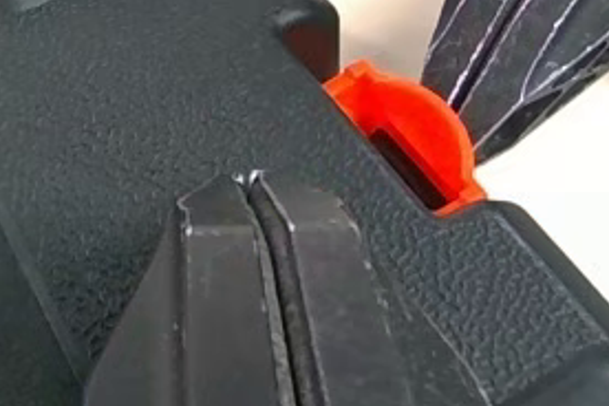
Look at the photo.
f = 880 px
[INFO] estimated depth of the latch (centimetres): 11.6
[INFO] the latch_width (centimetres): 1.1
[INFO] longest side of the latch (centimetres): 2.5
